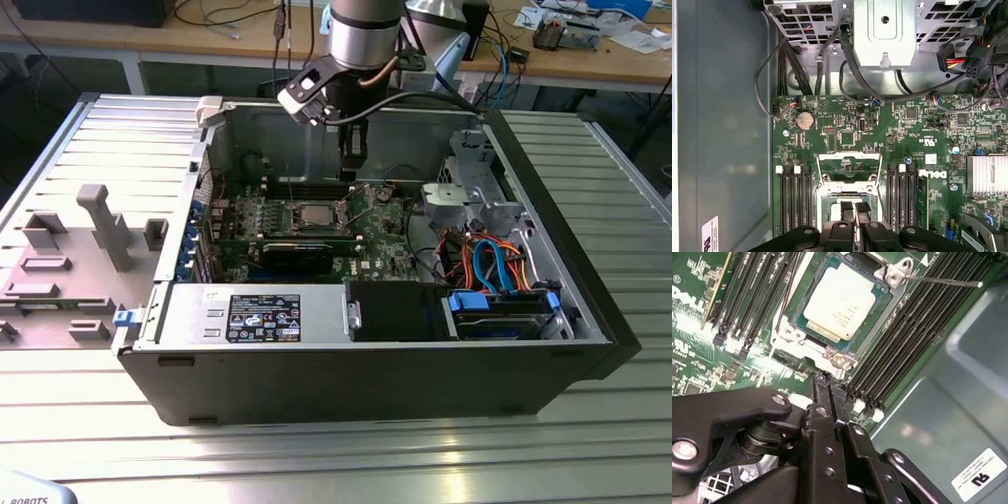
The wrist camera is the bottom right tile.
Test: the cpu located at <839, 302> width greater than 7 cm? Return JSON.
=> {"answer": false}
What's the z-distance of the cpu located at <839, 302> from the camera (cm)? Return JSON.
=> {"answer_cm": 20.3}
